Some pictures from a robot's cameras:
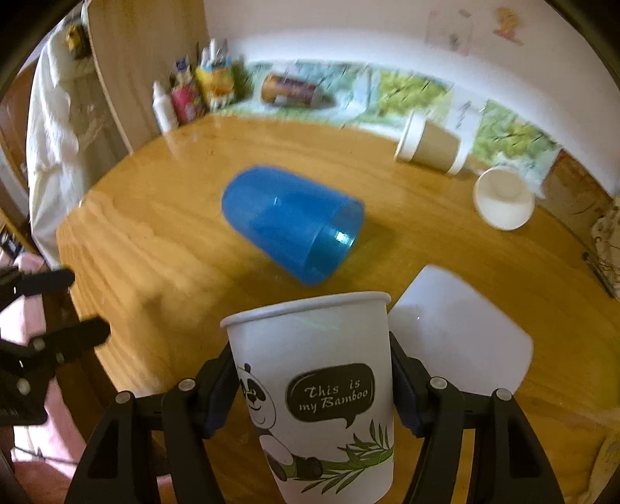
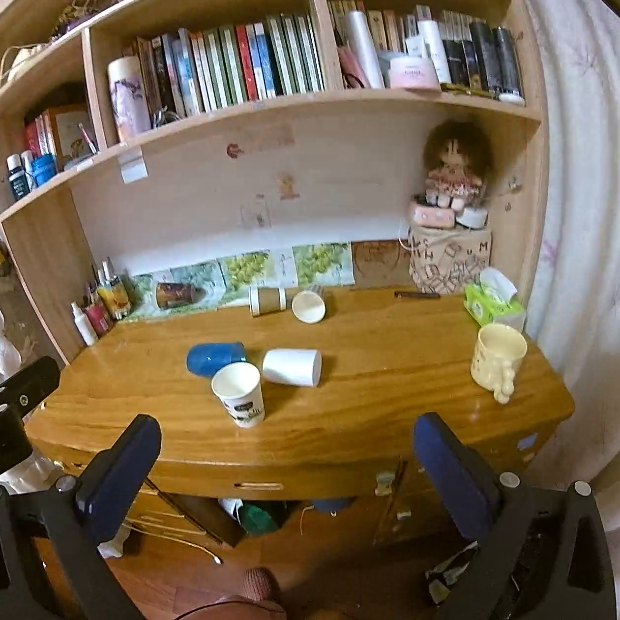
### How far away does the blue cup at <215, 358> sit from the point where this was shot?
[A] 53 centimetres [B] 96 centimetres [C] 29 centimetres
A

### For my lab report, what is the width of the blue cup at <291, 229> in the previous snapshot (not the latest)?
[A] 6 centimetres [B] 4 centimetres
A

